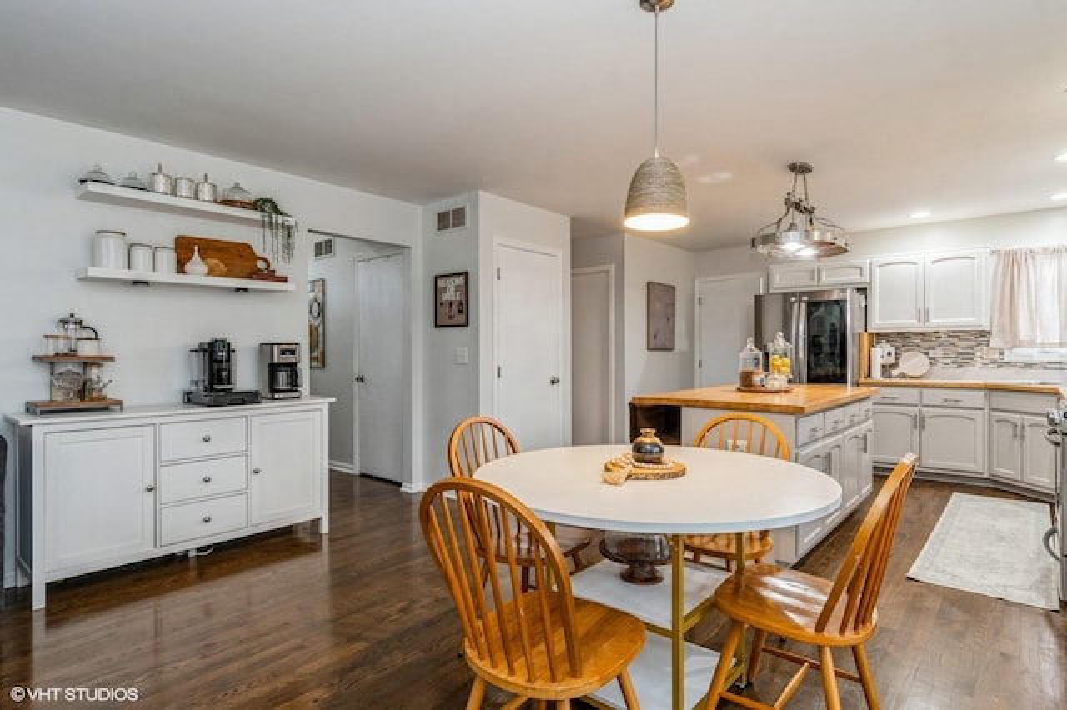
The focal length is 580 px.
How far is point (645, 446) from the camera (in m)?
2.00
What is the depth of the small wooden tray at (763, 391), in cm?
375.6
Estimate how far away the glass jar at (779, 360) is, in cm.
392.5
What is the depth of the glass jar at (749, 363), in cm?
388.5
